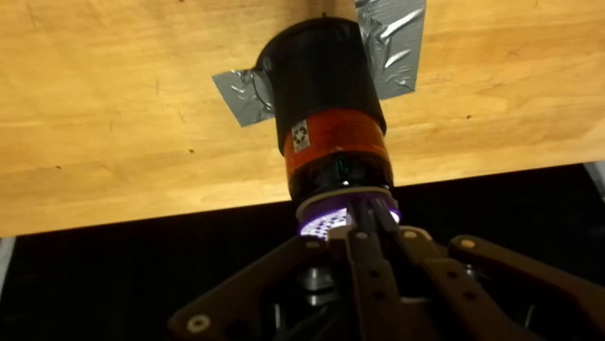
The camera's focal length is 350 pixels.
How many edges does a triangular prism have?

A triangular prism has nine edges.

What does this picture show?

A robot gripper is reaching toward a dark bottle-like object with an orange-red band and a purple end, lying on a wooden surface beside strips of silver tape.

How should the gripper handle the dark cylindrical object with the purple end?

Grip it gently but firmly by its purple end and pull it straight out, without twisting or tearing at the tape.

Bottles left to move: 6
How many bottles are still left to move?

6 bottles

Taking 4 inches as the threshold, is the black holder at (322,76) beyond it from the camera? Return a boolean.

True

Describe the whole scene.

A light wooden surface fills the upper part of the view, with a dark area below its edge. A black sleeve-like holder flanked by silver tape surrounds one end of a dark, shiny object with an orange-red band. The dark jaws of a gripper come in from the bottom and meet the object's purple, patterned end.

